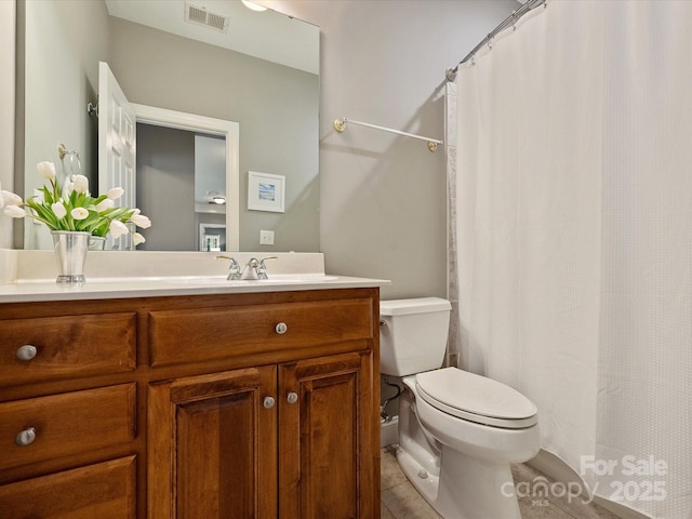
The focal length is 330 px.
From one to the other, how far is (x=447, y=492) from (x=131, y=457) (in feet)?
3.61

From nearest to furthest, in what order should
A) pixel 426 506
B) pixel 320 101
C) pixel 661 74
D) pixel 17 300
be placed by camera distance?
1. pixel 17 300
2. pixel 661 74
3. pixel 426 506
4. pixel 320 101

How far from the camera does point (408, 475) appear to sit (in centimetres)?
146

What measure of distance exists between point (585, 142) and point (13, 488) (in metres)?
1.84

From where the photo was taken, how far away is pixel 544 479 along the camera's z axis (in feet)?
4.76

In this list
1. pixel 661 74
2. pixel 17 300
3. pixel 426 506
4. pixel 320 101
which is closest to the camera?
pixel 17 300

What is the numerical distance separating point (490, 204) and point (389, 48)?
989mm

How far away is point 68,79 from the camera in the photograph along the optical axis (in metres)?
1.13

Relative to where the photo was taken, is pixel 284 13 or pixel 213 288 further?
pixel 284 13

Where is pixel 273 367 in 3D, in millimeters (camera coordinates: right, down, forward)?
(-203, 299, 907)

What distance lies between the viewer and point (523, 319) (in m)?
1.41

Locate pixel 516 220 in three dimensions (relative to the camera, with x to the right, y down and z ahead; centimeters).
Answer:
(76, -18, 145)

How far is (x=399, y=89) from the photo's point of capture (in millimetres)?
1761

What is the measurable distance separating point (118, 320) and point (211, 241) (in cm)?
65

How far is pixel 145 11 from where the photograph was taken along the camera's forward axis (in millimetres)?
1253

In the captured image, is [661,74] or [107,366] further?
[661,74]

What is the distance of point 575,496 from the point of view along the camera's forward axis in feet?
4.39

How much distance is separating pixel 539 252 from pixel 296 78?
1.31 metres

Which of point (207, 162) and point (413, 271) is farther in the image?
point (413, 271)

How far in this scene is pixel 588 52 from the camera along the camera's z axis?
1.17 m

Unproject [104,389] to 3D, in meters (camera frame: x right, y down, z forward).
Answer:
(-0.53, 0.29, 0.72)

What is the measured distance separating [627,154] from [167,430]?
1.58 m

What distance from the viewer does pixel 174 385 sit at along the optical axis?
0.79 m
